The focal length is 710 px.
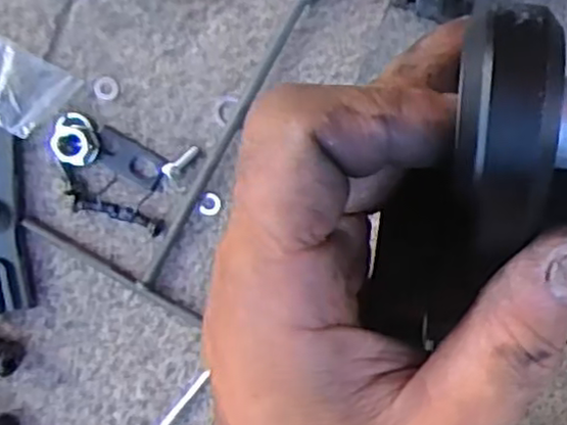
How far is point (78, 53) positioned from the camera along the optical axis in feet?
1.831

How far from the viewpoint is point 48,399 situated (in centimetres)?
55.4

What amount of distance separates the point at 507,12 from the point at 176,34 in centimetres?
43.3

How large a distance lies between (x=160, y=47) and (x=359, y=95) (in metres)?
0.425

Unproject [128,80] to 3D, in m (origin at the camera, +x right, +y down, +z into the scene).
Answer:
(-0.099, -0.090, 0.552)

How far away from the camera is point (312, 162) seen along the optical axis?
138 millimetres

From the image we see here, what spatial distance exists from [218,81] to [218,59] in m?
0.015

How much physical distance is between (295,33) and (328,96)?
400 millimetres

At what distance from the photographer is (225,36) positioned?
0.540 m

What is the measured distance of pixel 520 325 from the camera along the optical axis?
140 mm

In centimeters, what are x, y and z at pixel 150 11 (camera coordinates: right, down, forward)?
(-8.3, -13.7, 55.1)

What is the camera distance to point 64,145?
0.542 metres

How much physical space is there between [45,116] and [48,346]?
15.8cm

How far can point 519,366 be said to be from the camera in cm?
14.1

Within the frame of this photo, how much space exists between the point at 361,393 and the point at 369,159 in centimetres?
4.9

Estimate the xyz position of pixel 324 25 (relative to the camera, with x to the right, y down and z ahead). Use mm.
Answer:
(34, -132, 527)

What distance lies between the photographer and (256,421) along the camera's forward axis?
147mm

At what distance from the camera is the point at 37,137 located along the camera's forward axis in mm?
538
